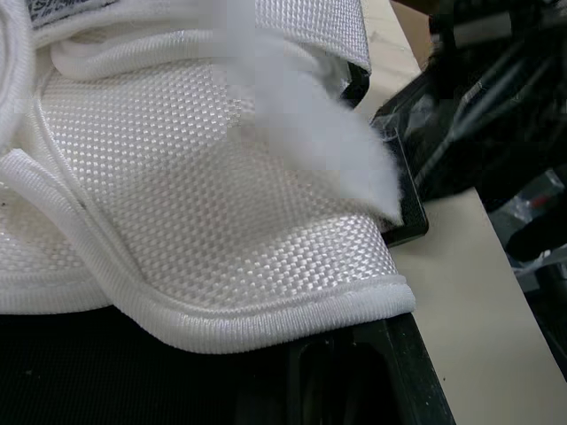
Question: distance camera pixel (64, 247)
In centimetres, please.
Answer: 7.1 centimeters.

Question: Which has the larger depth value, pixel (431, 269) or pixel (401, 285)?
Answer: Pixel (431, 269).

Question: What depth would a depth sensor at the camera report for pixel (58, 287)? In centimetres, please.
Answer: 6.9 centimeters.

